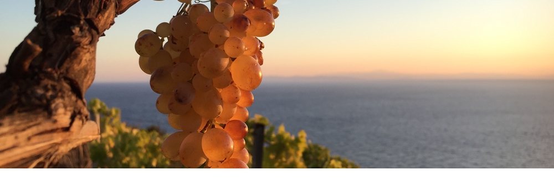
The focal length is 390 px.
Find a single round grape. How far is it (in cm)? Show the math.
Pixel: (192, 150)
Edges: (190, 167), (194, 132)
Span in pixels = sqrt((194 - 190)^2 + (167 - 132)^2) = 35 px
True span ≈ 1.9 cm
Distance = focal length * true span / span in pixels = 390 * 1.9 / 35 = 21.2 cm
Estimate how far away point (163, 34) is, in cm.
21.6
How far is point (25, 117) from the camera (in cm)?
26.2
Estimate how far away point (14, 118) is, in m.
0.26
